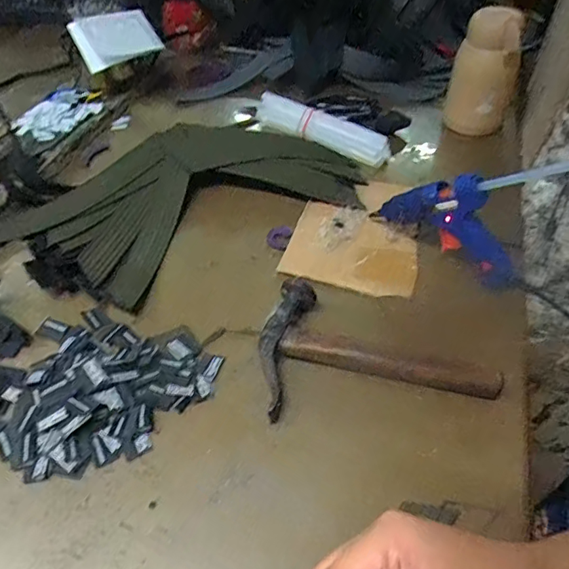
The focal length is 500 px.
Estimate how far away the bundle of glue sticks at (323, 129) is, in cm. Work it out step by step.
Endpoints: (256, 106), (391, 154)
Actual size ≈ 17.8 cm
Apparent size = √((391 - 256)² + (154 - 106)²) = 143 px
Distance = focal length × actual size / apparent size = 500 × 17.8 / 143 = 62.2 cm
